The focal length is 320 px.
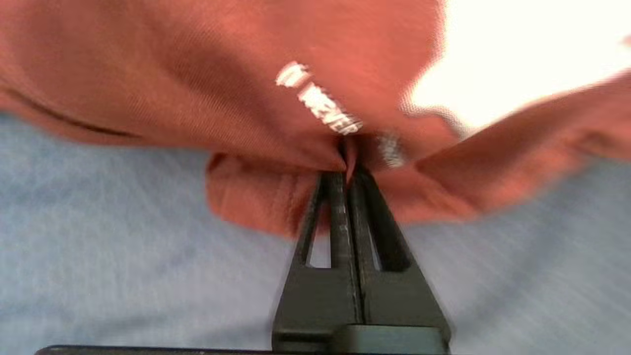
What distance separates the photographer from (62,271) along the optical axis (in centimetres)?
14.5

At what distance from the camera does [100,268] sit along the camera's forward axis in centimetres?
14.5

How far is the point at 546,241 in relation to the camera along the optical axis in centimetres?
14.1

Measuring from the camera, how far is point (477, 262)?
0.141 m

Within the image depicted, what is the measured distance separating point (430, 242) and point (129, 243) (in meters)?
0.136

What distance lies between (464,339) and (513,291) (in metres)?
0.030

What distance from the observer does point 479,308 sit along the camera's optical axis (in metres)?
0.138

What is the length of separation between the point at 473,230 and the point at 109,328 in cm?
17.3

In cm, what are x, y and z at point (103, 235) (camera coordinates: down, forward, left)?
(2.5, 14.6, 9.7)

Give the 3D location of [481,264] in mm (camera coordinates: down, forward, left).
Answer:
(37, 141, -73)

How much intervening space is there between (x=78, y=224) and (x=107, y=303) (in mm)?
39

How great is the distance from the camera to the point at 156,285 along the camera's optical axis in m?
0.145

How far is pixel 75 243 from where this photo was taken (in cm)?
14.5

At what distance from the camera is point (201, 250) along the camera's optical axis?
5.72 inches

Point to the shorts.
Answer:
(196,89)
